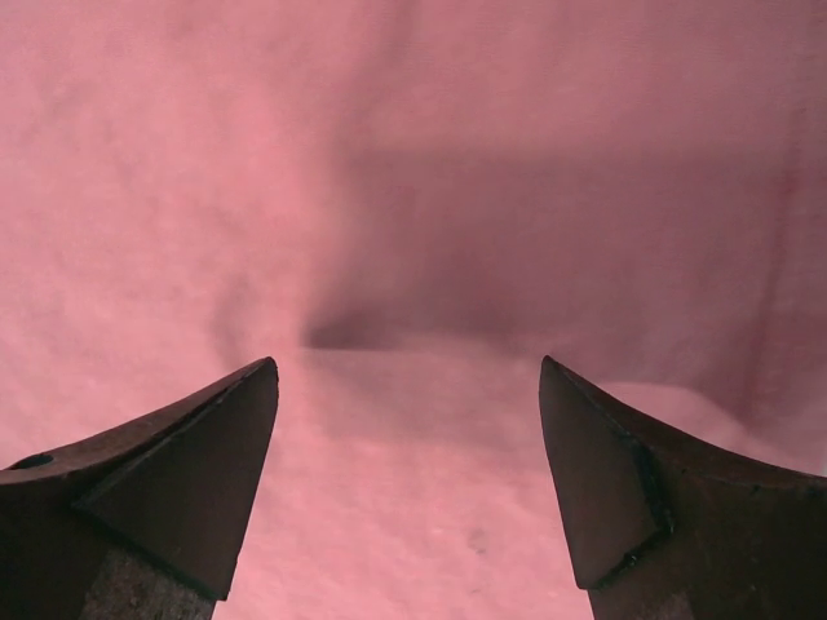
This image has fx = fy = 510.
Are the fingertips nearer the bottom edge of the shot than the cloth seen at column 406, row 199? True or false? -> True.
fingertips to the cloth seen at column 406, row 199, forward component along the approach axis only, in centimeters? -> About 3 cm.
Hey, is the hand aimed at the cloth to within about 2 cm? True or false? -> False.
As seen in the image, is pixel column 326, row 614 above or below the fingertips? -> Below.
